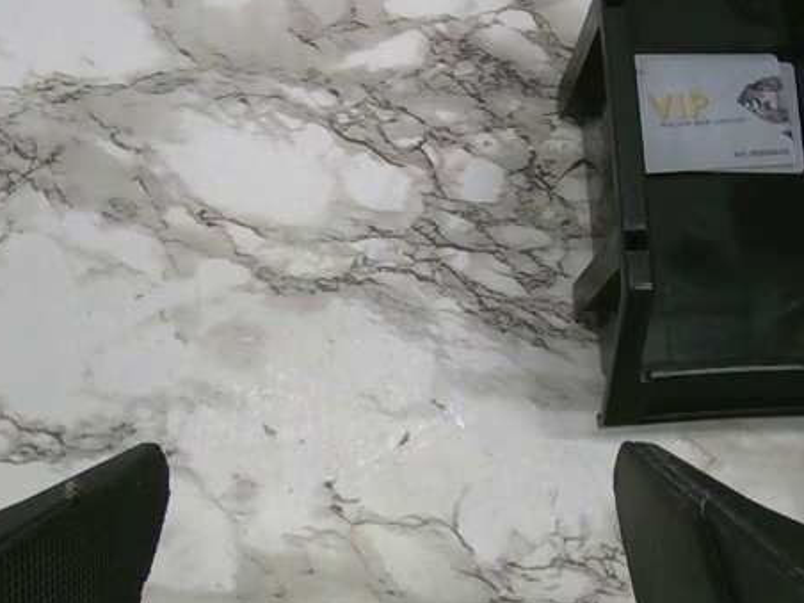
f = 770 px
The TCP must translate sideways to align with the white VIP card at (717, 127), by 14cm to the right.
The distance between the camera and the white VIP card at (717, 127) comes out to 34cm.
